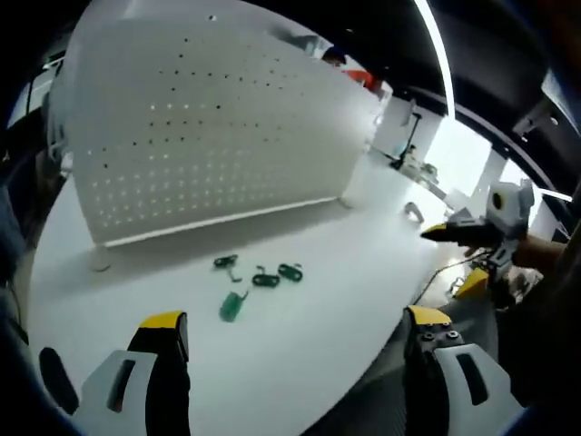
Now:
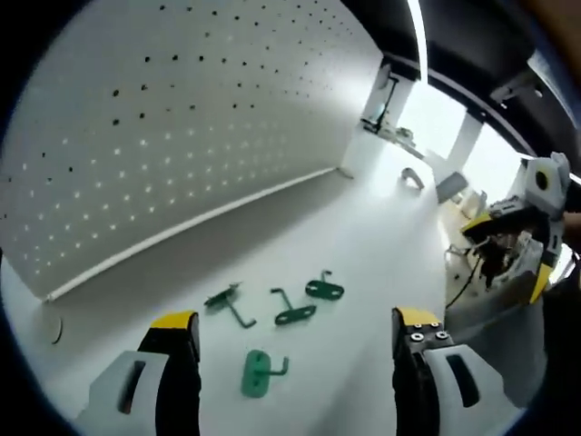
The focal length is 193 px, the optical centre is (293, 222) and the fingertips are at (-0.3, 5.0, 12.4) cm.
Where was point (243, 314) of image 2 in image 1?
[235, 274]
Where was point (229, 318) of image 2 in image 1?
[225, 274]
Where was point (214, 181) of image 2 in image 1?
[225, 197]
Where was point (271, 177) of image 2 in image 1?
[277, 198]
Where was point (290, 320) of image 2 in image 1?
[262, 283]
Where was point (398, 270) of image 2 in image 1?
[363, 275]
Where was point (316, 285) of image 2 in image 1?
[284, 267]
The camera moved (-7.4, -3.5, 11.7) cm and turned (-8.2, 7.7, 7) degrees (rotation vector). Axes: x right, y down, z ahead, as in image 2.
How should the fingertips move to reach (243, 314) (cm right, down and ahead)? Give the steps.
In image 1: (235, 274)
Lens distortion: too large to triangulate
Estimated depth: about 17.0 cm
Right of the camera: about -4.9 cm
Down from the camera: about 9.1 cm
Offset = (right, down, depth) - fingertips = (-4.9, 9.1, 17.0) - (-0.3, 5.0, 12.4) = (-4.6, 4.1, 4.6) cm
If I closed now, would that point be between the fingertips? no
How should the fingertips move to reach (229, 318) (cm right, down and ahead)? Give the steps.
In image 1: (225, 274)
Lens distortion: too large to triangulate
Estimated depth: about 16.3 cm
Right of the camera: about -6.2 cm
Down from the camera: about 9.3 cm
Offset = (right, down, depth) - fingertips = (-6.2, 9.3, 16.3) - (-0.3, 5.0, 12.4) = (-5.9, 4.3, 3.9) cm
If I closed now, would that point be between the fingertips? no
